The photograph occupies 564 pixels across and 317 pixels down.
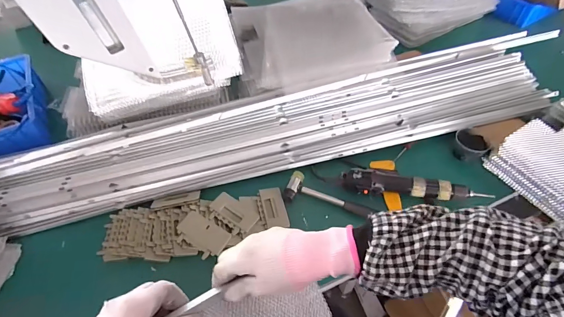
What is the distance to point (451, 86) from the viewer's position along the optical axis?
0.691m

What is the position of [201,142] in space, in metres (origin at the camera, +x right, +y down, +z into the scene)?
(-0.161, -0.033, 0.627)

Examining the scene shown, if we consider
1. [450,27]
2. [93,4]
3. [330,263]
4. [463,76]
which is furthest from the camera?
[450,27]

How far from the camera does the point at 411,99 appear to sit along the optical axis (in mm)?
678

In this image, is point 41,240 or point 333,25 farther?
point 333,25

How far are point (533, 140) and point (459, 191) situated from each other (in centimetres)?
16.6

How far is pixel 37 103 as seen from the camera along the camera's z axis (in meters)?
0.743

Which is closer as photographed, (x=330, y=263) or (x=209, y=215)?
(x=330, y=263)

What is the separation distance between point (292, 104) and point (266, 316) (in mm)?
418

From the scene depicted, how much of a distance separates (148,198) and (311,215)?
0.311m

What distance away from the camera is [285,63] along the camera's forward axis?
2.140 feet

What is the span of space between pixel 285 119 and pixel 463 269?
1.447 feet

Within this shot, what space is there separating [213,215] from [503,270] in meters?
0.422

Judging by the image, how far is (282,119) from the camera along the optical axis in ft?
2.141

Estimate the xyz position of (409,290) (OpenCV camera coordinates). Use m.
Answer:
(0.122, 0.126, 0.297)

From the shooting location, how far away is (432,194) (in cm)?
56.5

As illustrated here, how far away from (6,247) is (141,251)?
227 millimetres

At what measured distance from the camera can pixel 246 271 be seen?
1.085ft

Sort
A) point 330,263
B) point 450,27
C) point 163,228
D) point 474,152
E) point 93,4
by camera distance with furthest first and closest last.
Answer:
point 450,27 → point 474,152 → point 163,228 → point 330,263 → point 93,4

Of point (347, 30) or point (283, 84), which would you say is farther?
point (347, 30)

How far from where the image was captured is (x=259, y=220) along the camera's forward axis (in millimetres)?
558

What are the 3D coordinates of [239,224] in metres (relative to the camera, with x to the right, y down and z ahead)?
(-0.074, 0.115, 0.544)

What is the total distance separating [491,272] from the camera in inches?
10.61
